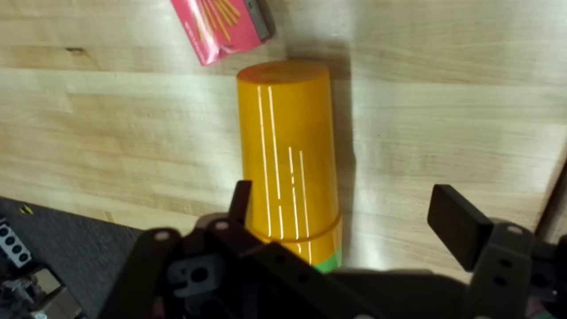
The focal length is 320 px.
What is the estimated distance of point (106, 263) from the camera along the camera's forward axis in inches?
128.15

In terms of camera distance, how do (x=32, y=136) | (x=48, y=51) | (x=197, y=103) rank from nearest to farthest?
(x=197, y=103) < (x=48, y=51) < (x=32, y=136)

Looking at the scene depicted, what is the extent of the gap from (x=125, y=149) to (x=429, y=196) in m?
0.34

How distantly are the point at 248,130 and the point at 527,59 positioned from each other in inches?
7.54

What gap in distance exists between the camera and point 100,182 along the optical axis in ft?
1.48

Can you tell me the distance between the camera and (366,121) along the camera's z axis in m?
0.27

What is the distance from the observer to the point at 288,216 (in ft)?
0.76

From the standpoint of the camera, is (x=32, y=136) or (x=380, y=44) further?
(x=32, y=136)

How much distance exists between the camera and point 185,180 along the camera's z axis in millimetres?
390

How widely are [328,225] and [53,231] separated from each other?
3.94 m

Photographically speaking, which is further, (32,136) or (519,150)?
(32,136)

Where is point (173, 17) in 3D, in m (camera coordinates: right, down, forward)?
(-0.097, -0.125, 0.286)

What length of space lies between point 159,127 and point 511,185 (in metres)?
0.34

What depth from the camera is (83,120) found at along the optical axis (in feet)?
1.29

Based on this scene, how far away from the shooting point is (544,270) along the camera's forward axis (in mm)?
110

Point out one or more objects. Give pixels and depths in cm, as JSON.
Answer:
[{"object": "pink box", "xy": [225, 27], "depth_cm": 24.3}, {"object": "wooden tabletop", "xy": [110, 133], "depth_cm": 39.1}]

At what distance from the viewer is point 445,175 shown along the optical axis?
10.72 inches

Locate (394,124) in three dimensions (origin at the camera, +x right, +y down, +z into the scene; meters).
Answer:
(0.090, -0.029, 0.267)
